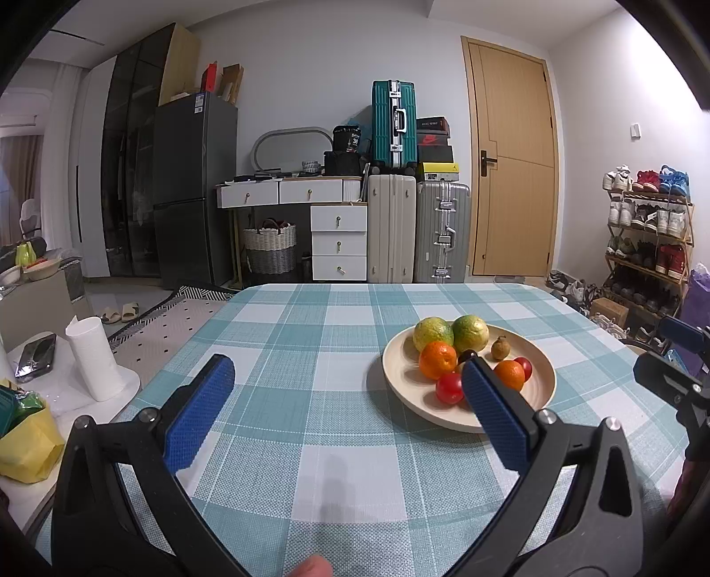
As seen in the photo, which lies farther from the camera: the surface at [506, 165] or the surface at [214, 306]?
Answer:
The surface at [506, 165].
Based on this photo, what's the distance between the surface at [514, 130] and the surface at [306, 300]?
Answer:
Approximately 2.24 metres.
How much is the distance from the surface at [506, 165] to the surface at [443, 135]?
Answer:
Approximately 0.67 metres.
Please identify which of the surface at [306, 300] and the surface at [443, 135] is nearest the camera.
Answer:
The surface at [306, 300].
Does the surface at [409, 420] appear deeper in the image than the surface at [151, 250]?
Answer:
No.
